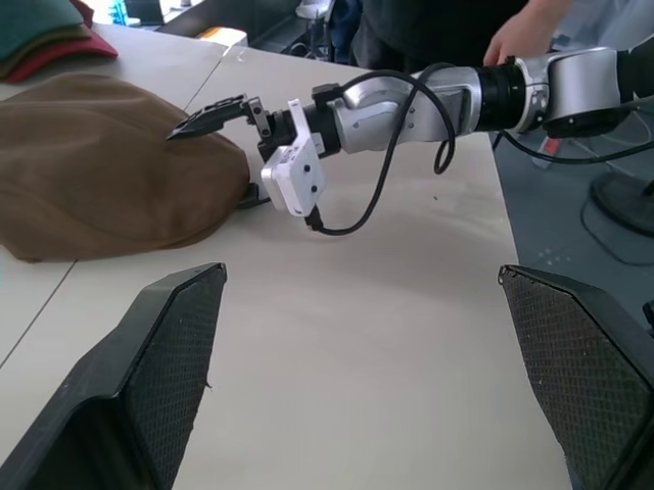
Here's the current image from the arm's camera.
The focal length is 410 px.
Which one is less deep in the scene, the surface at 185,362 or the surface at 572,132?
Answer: The surface at 185,362
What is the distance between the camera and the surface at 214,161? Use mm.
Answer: Approximately 369 mm
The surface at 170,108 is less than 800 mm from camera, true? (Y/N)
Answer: Y
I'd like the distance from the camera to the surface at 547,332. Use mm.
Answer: Approximately 83 mm
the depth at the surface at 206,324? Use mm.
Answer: Approximately 88 mm
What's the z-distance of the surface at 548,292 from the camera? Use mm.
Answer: Approximately 83 mm
